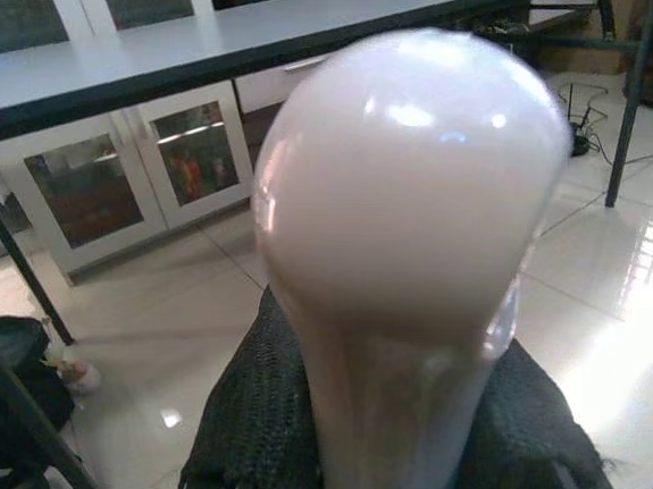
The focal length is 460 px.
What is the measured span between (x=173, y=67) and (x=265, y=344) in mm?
519

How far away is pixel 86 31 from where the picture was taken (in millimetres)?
1168

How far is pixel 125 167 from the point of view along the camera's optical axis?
1.336 m

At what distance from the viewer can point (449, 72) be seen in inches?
2.01

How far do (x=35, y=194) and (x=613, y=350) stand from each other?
141.3 cm

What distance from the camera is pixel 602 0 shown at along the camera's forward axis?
107.6 cm

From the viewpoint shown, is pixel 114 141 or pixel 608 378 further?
pixel 114 141

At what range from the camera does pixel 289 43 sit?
1.882 ft

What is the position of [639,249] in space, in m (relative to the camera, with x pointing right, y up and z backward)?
(0.768, -0.012, -1.125)

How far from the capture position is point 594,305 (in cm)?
99.2

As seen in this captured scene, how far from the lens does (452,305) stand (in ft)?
0.164

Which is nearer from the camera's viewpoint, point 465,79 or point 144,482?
point 465,79

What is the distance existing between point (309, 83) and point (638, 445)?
91.5 cm

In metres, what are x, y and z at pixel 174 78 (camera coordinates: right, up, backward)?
(-0.169, 0.185, -0.522)

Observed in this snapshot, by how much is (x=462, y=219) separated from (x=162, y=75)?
1.750 ft

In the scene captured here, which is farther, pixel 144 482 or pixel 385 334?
pixel 144 482

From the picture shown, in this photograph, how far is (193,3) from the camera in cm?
128.3

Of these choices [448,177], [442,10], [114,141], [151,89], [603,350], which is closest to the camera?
[448,177]

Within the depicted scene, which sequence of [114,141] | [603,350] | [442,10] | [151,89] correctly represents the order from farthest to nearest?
[114,141], [603,350], [442,10], [151,89]

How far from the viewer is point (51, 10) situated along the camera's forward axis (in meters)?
1.116

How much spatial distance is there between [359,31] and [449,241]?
0.632m

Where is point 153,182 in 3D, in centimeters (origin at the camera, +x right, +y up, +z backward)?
(-51.6, 18.6, -140.0)

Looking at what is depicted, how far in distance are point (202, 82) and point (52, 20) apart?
0.842m
